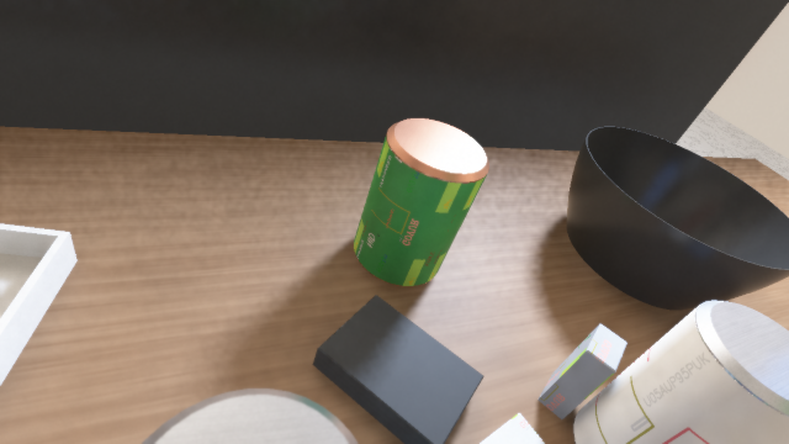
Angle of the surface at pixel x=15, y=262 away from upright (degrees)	89
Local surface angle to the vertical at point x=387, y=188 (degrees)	0
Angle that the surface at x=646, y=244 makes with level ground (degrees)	76
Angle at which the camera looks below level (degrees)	38
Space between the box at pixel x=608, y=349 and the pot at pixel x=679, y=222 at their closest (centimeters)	11.7
